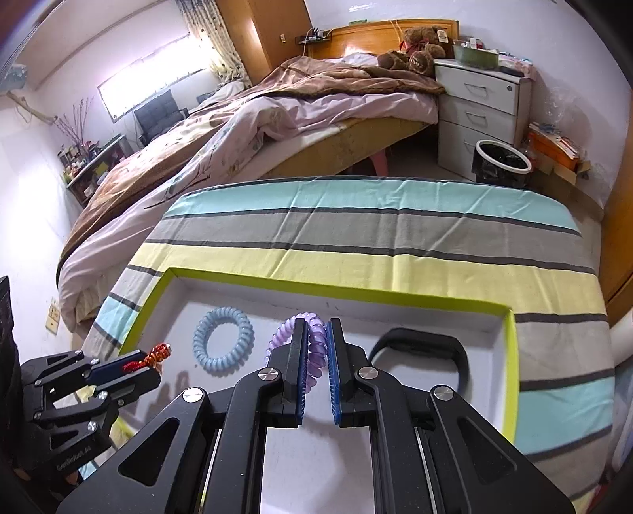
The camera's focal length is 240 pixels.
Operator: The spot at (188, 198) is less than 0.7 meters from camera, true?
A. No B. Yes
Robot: B.
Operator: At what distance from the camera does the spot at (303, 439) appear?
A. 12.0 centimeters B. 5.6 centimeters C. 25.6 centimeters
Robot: A.
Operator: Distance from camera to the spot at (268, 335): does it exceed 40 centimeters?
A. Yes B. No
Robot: B.
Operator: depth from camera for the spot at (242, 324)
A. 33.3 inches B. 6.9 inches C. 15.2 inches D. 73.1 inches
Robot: B.
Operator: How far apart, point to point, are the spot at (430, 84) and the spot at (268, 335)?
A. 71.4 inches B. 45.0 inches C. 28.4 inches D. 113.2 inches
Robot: B.
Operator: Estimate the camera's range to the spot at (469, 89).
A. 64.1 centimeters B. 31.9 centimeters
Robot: A.
